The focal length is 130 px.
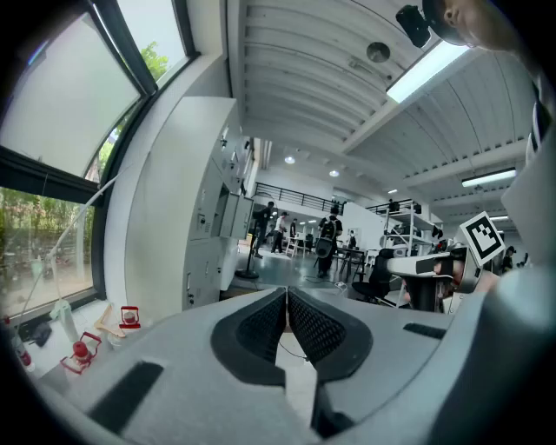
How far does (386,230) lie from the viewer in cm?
232.6

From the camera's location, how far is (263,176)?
15.700 ft

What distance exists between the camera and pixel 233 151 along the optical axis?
92.1 cm

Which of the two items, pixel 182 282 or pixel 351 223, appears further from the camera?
pixel 351 223

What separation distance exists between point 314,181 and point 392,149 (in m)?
3.221

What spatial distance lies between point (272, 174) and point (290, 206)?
1455 mm

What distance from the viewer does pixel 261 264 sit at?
295.5 cm

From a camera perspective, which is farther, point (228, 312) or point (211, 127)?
point (211, 127)

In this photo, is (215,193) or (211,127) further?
(215,193)

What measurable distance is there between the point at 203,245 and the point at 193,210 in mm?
293

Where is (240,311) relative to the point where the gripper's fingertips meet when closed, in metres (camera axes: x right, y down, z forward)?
(-0.033, -0.001, -0.041)

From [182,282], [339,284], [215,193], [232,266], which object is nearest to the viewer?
[182,282]

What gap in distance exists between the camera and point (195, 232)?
62.8 cm

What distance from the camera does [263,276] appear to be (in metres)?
2.251

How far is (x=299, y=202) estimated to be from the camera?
4.879 m

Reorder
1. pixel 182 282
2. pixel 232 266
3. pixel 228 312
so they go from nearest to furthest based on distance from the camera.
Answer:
pixel 228 312, pixel 182 282, pixel 232 266

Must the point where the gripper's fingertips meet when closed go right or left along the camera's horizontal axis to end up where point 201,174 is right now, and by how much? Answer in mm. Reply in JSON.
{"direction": "left", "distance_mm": 414}

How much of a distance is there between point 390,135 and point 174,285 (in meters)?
3.076

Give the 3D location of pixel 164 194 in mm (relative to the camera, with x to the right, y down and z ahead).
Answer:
(-602, -154, 531)

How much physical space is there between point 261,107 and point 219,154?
1698mm

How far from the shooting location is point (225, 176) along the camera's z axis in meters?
0.909

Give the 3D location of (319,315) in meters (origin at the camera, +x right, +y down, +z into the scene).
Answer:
(0.023, 0.056, 0.069)

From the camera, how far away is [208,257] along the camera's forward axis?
0.871 meters

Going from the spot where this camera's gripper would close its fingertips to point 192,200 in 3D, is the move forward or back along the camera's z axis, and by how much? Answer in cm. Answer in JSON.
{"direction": "forward", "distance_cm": 44.9}

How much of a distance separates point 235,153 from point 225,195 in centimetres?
39.2

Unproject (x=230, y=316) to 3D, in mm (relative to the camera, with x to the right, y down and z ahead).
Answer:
(-30, 53, 63)

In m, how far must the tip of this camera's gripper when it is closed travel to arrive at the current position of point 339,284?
2.692
